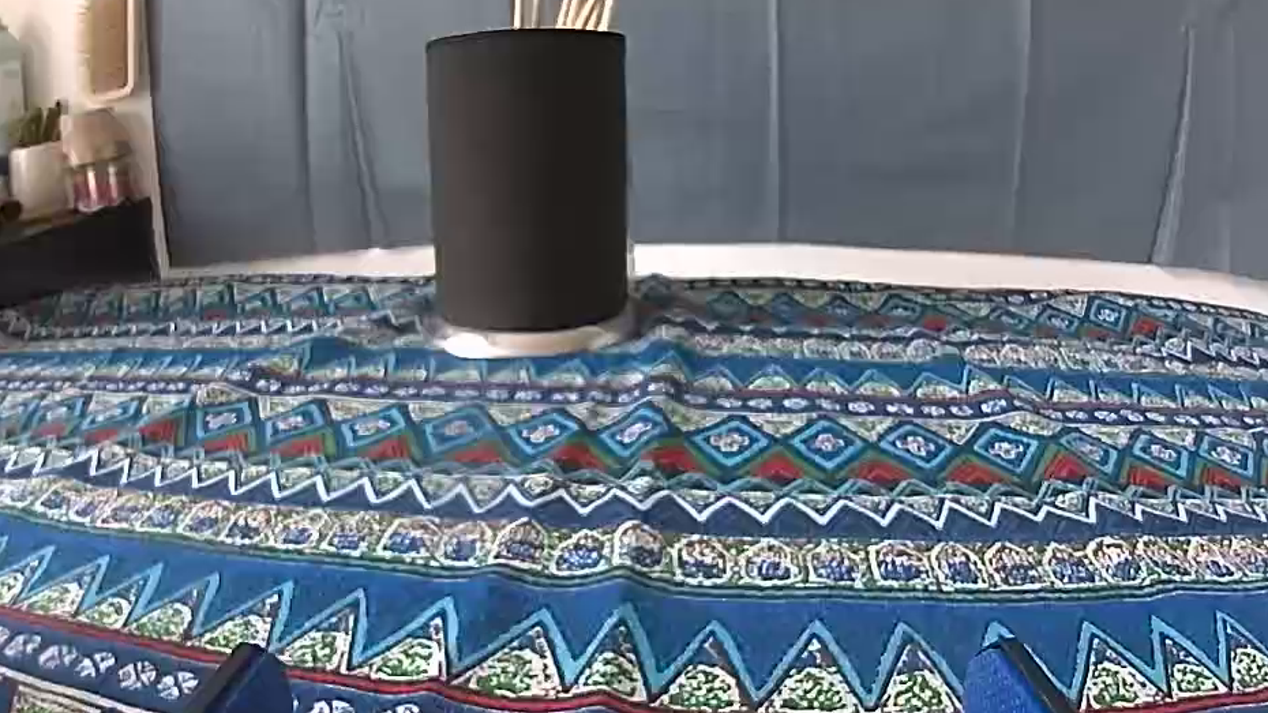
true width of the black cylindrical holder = 102 mm.
